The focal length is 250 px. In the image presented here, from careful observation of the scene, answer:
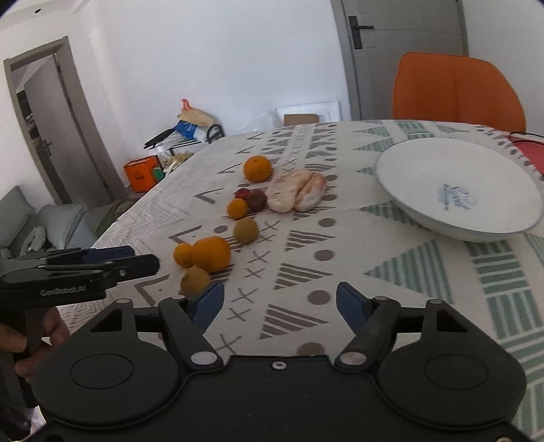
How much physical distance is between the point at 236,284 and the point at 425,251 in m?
0.173

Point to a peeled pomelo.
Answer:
(296, 194)

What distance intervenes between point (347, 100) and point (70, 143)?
2.785 meters

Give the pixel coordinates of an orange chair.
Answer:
(456, 88)

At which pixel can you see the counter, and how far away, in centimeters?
(425,272), 18.4 centimeters

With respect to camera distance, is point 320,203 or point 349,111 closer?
point 320,203

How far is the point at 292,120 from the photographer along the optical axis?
1.679 meters

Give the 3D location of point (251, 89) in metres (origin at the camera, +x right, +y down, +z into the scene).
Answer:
(-0.200, -0.981, 1.643)

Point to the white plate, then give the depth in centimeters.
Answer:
[425, 177], 27.6 centimeters

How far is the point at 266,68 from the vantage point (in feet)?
4.976

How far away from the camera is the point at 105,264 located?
155 millimetres

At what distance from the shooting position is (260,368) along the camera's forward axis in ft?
0.178

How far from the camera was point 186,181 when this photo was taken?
43.9 cm

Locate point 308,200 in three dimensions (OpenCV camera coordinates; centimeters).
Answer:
(3.3, -2.8, 28.2)

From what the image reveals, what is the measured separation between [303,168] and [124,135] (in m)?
2.597

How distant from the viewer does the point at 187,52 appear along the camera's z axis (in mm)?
1530

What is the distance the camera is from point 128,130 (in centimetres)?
212.4

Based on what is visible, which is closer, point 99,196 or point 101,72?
point 101,72

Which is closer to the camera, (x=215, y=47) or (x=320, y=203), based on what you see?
(x=320, y=203)

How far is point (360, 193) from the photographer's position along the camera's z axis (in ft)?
0.948

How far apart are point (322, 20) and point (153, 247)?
65.60 inches
